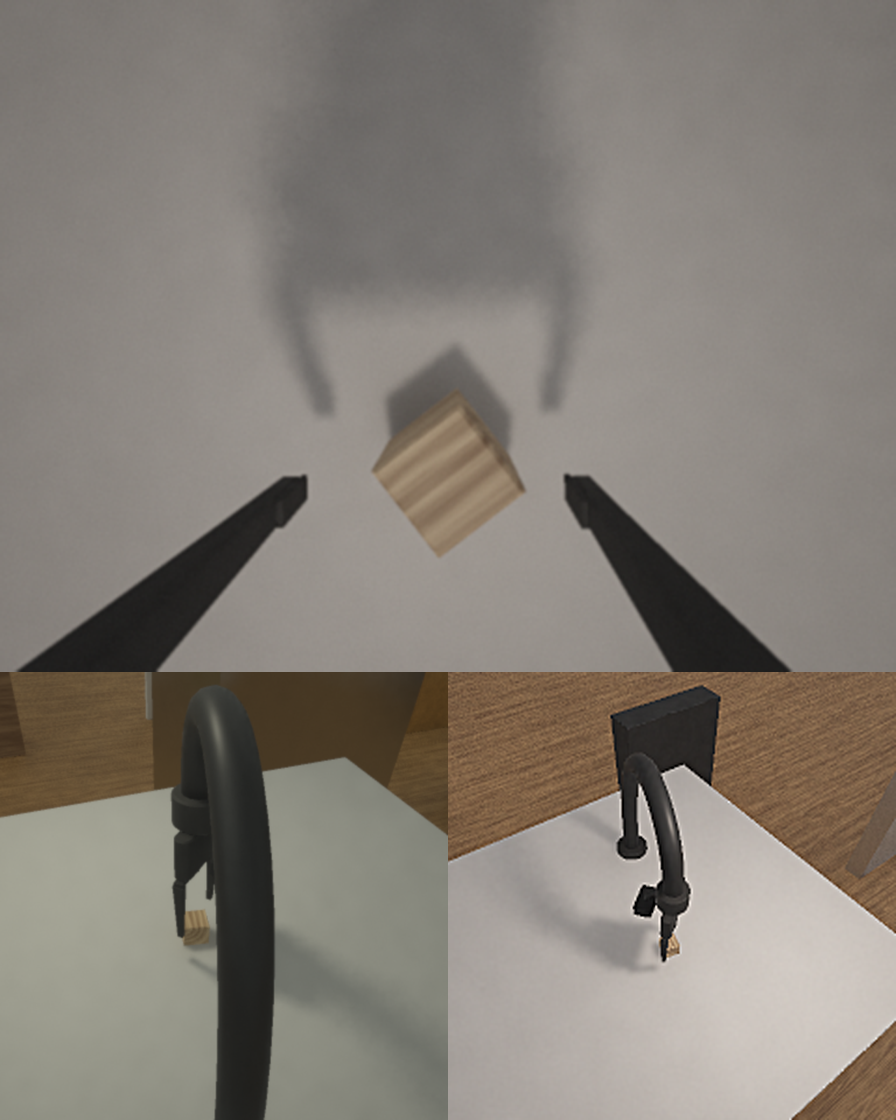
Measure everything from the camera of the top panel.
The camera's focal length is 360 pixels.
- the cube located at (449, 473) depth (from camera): 123 millimeters
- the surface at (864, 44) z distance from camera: 157 millimeters
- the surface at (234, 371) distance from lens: 162 millimeters
